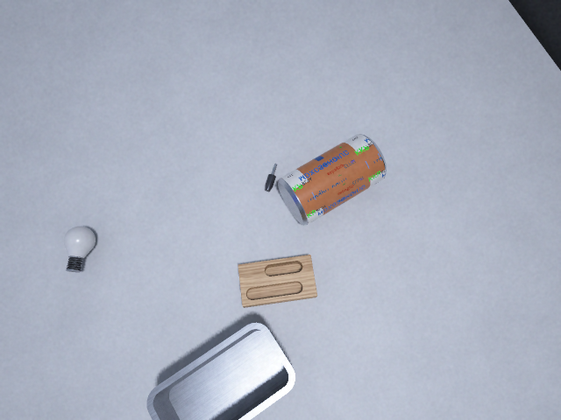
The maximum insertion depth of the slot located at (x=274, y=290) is 0.012 metres.
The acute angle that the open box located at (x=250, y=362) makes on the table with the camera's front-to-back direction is 58 degrees.
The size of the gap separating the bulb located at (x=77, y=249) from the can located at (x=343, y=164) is 0.235 metres.
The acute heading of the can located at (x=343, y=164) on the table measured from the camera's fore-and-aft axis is 60 degrees.
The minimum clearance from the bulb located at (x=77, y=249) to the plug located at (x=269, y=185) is 0.220 metres.
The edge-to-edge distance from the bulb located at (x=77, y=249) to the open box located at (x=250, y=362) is 0.170 metres.
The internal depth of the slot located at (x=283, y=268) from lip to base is 0.018 metres.
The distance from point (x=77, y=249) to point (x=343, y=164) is 0.331 metres.
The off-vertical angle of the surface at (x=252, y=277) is 90 degrees.
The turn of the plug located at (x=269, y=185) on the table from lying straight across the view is 74 degrees.
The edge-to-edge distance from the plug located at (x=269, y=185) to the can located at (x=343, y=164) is 0.016 metres.
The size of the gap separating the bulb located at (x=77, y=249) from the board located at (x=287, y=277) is 0.180 metres.
